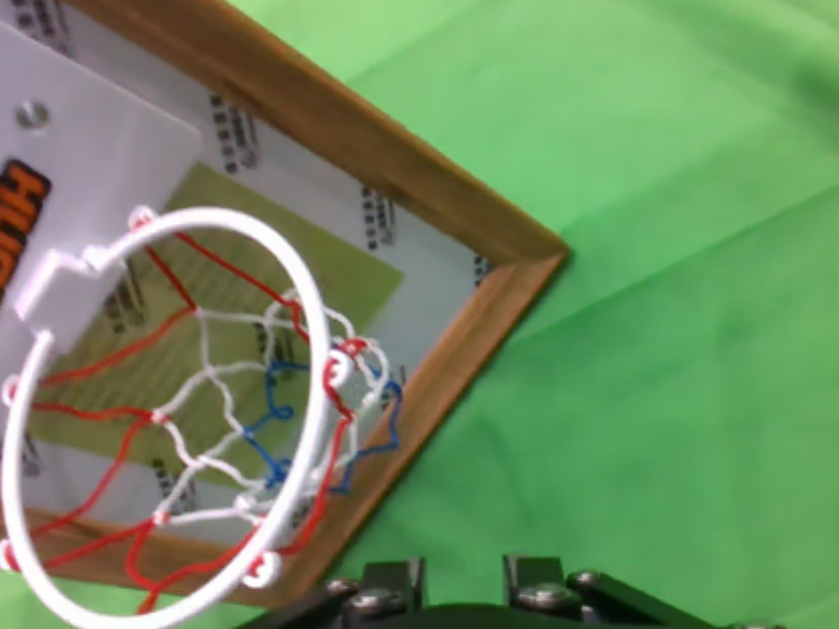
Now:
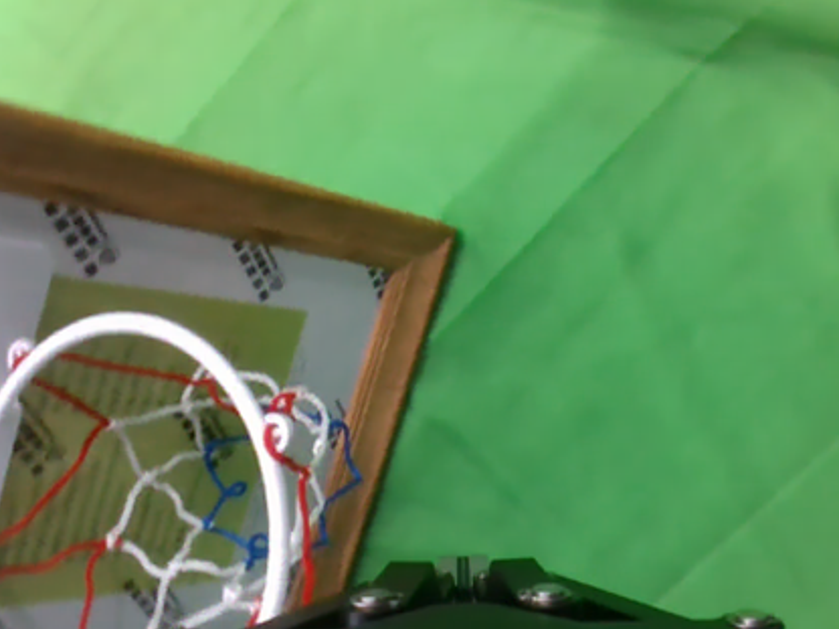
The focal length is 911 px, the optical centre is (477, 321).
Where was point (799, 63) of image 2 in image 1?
out of view
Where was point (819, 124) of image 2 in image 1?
out of view
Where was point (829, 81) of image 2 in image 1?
out of view
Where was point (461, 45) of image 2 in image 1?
[635, 81]
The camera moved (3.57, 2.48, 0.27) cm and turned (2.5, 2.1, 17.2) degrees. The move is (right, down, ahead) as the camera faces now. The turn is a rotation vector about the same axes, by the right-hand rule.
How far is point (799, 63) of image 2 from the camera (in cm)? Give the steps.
In image 1: out of view, so can't triangulate
Depth by eye ≈ 44.9 cm
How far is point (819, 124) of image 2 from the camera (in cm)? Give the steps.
In image 1: out of view, so can't triangulate
Depth by eye ≈ 44.8 cm
